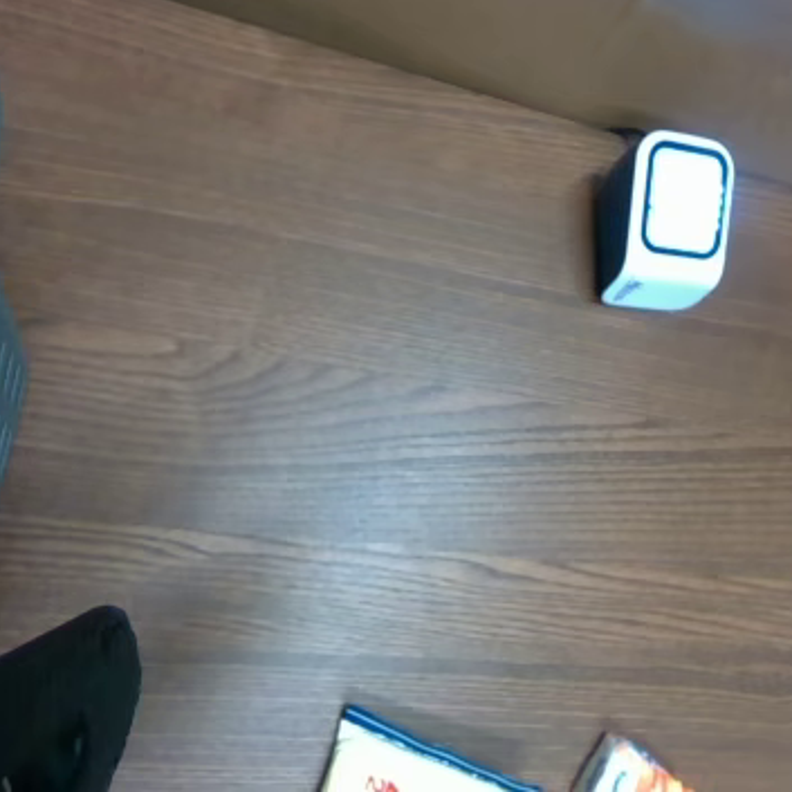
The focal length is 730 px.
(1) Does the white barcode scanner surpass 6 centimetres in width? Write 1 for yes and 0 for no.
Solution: 1
